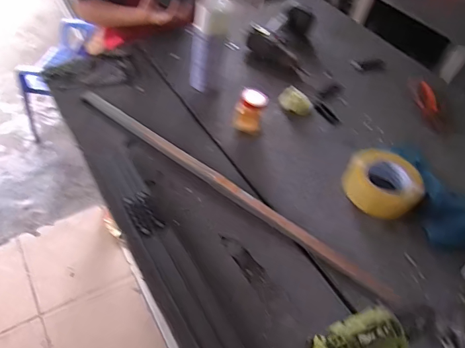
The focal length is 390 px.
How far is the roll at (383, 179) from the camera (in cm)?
73.3
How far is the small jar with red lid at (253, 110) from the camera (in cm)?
81.3
